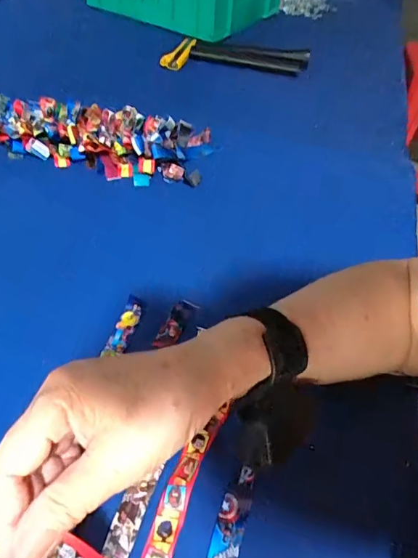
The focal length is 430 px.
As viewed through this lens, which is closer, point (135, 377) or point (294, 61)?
point (135, 377)

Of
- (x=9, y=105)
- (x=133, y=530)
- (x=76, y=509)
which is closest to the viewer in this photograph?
(x=76, y=509)

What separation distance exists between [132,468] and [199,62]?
0.832m

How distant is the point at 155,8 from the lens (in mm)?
937

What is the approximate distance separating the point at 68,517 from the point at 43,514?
0.012 m

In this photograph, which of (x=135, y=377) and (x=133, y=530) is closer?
(x=135, y=377)

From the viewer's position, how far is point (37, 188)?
59.2 centimetres

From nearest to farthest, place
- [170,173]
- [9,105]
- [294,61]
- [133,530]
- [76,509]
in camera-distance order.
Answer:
[76,509], [133,530], [170,173], [9,105], [294,61]

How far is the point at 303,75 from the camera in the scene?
2.717 feet

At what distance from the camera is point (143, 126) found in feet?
2.097

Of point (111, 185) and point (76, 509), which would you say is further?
point (111, 185)

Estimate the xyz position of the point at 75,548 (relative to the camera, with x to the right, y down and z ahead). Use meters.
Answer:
(-0.071, 0.142, 0.232)

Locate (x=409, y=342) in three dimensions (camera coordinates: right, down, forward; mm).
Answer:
(164, 52, 359)

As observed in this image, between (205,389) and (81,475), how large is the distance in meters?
0.075

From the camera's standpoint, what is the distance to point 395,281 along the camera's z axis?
356 mm

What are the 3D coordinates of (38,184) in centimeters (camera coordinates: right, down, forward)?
(-23.8, -13.2, 59.5)

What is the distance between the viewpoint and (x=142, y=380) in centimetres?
22.4

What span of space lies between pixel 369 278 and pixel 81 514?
0.265 metres

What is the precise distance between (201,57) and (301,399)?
722 millimetres

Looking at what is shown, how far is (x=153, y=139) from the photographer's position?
0.629 meters

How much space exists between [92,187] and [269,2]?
2.146 ft

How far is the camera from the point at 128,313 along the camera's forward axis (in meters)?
0.439

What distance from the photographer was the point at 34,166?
1.991ft
